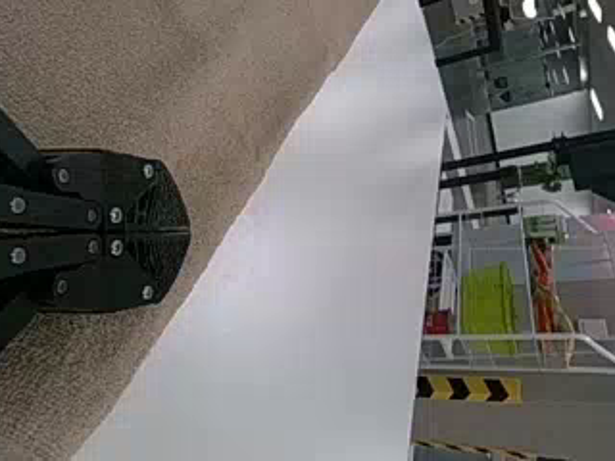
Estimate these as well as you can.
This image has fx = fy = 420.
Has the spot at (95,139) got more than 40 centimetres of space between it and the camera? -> Nope.
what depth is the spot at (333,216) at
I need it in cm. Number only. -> 45.3
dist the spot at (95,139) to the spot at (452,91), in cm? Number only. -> 758.9
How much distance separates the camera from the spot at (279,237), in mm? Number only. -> 363
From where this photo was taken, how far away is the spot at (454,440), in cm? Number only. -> 259.4
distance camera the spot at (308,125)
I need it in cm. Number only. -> 43.8
